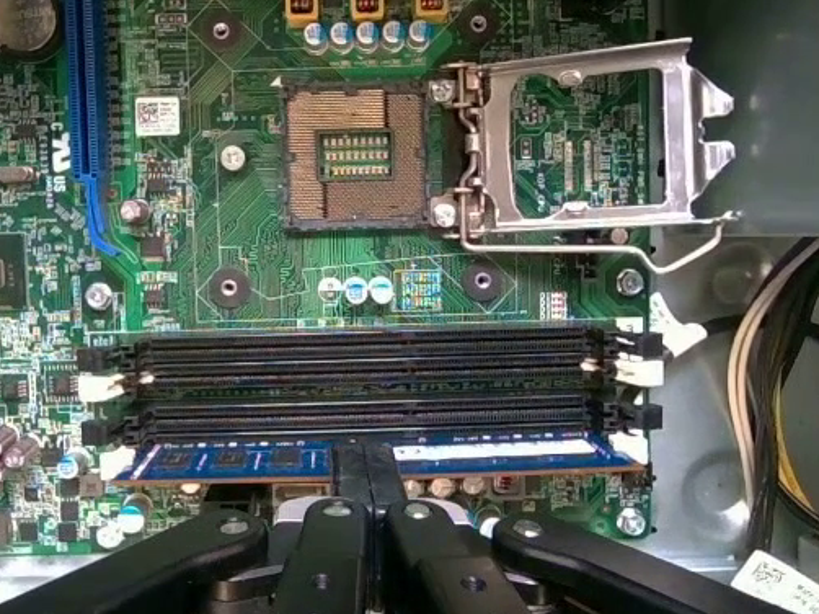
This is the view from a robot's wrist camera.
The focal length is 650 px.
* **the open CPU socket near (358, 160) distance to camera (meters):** 0.19
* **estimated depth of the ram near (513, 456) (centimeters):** 17
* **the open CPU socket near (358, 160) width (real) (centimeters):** 4
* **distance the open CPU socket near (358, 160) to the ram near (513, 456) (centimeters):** 9
